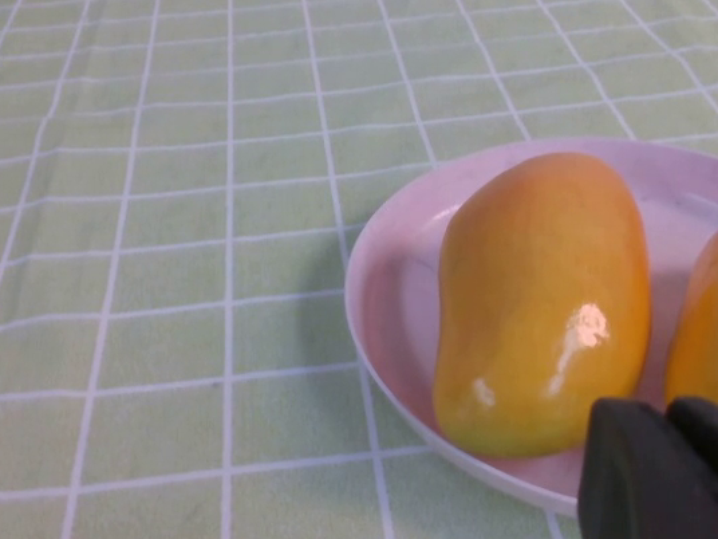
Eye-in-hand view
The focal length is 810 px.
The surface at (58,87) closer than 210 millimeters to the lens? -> No.
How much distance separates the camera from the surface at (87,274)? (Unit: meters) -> 0.337 meters from the camera.
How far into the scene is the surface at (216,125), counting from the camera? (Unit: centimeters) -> Estimated at 42.4 centimeters.
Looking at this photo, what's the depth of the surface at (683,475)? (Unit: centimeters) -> Approximately 8.9 centimeters.
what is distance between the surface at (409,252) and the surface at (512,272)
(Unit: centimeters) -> Straight line: 9.0 centimeters.
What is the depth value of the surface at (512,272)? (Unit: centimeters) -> The camera is 24.1 centimeters from the surface at (512,272).
